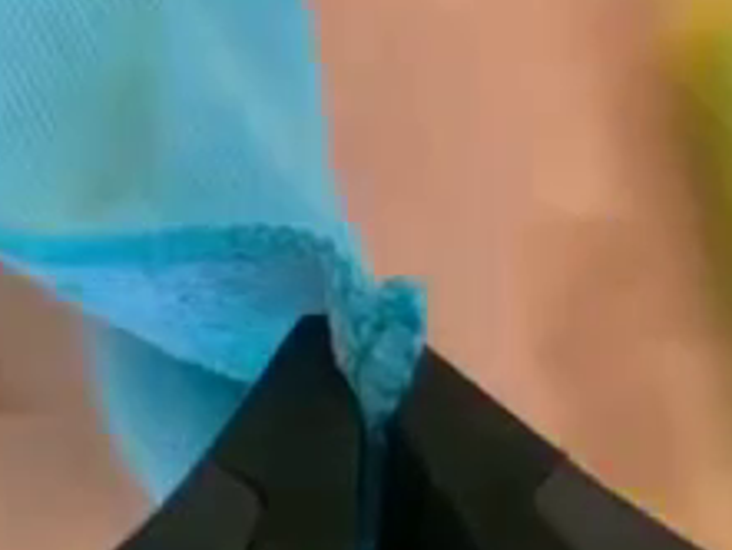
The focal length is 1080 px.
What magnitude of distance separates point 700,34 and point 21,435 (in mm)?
297

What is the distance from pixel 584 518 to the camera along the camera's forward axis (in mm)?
66

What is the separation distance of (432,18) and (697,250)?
0.13m

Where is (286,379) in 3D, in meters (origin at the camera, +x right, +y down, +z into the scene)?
(-0.007, 0.008, 0.087)

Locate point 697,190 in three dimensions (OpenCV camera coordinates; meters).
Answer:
(0.123, -0.033, 0.412)

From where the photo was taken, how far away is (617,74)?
0.42 meters

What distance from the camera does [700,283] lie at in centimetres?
39.9

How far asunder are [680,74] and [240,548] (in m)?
0.40

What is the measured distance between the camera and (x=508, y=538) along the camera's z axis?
0.06 m

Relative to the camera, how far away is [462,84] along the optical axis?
387 millimetres

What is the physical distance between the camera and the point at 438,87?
38.3cm

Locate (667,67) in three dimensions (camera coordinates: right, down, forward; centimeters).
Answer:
(11.7, -8.2, 42.6)

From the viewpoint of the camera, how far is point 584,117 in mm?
403

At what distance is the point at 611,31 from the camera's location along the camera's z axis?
42.1 cm

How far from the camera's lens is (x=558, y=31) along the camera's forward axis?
412 millimetres

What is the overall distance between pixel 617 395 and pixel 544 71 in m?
0.12
